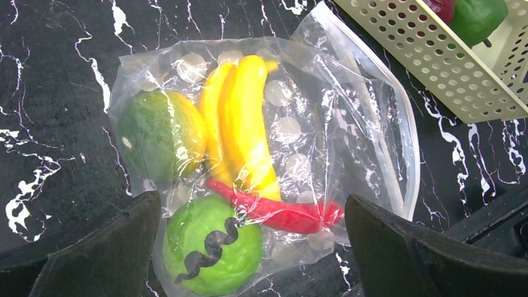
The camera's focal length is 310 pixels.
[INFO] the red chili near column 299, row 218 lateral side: Right
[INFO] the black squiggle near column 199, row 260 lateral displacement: Left 38 mm
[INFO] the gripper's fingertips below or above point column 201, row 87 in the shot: Below
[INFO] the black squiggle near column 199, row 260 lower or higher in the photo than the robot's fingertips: Lower
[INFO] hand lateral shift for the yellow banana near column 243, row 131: Left 8 mm
